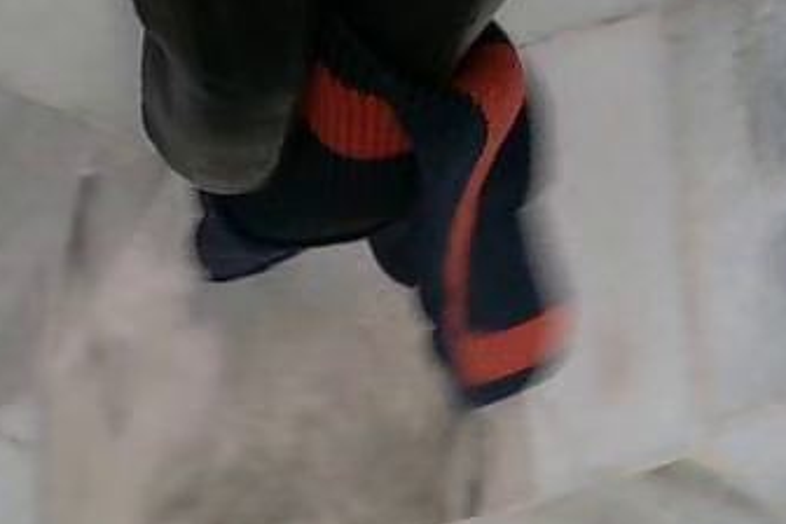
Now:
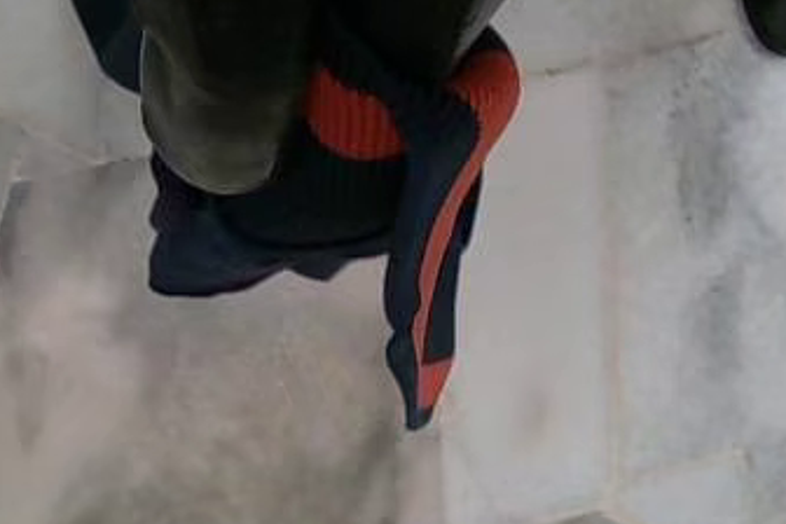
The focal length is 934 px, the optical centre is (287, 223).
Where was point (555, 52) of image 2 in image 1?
[610, 0]
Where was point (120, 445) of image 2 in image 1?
[206, 425]
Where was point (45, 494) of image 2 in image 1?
[136, 478]
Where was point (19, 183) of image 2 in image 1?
[87, 176]
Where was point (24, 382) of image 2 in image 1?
[107, 370]
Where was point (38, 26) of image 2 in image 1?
[93, 19]
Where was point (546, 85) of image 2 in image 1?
[603, 35]
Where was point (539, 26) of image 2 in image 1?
out of view
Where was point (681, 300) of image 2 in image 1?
[758, 241]
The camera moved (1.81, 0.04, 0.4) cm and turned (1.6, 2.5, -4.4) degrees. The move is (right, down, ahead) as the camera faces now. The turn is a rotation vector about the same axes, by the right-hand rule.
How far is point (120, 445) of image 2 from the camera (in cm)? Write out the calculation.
In image 1: (206, 425)
Lens distortion: small
Corrected for the turn = (206, 425) rotated by (-1.6, -2.5, 4.4) degrees = (148, 445)
Parallax in x = 148 - 120 = 28 px
Pixels from centre = 148 - 287 = -139 px
Depth = (focal length * move right - pixels from centre * move ahead) / parallax = (934 * 1.81 - (-139) * 0.4) / 28 = (1690.54 - (-55.6)) / 28 = 1746.14 / 28 = 62.4 cm
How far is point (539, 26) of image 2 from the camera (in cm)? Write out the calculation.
In image 1: out of view, so can't triangulate
Depth ≈ 58.6 cm
